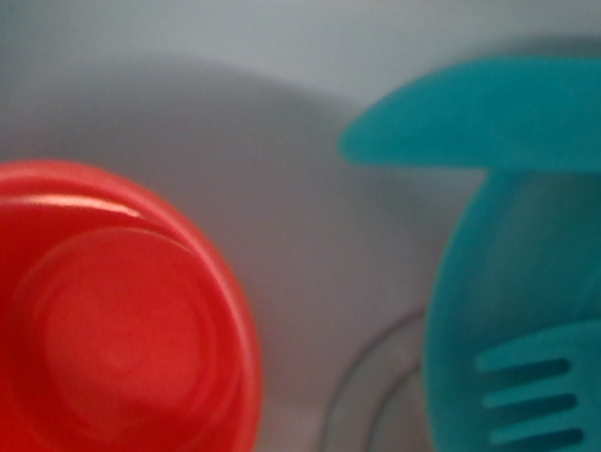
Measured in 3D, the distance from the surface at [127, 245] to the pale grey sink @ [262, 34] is 4.2 cm.
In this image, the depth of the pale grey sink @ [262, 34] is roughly 18.1 cm.
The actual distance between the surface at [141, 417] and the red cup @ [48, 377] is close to 1.7 cm.
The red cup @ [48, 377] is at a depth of 18.3 cm.
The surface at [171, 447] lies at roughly 17.9 cm from the camera.
